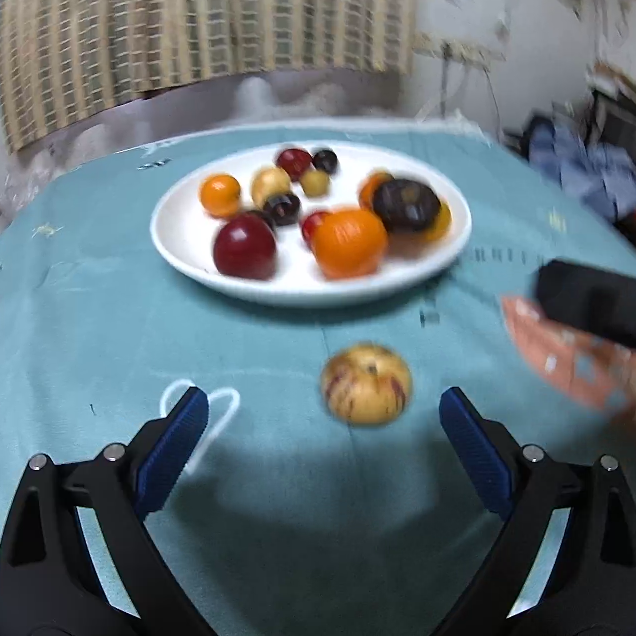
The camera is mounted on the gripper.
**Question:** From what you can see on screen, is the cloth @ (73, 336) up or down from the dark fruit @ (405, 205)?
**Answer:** Down

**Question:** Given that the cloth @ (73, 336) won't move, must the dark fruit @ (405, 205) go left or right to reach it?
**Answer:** Left

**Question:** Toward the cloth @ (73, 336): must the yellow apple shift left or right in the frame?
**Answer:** Left

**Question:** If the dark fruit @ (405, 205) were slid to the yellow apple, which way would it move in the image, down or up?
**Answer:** Down

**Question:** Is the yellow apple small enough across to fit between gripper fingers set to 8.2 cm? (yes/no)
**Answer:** Yes

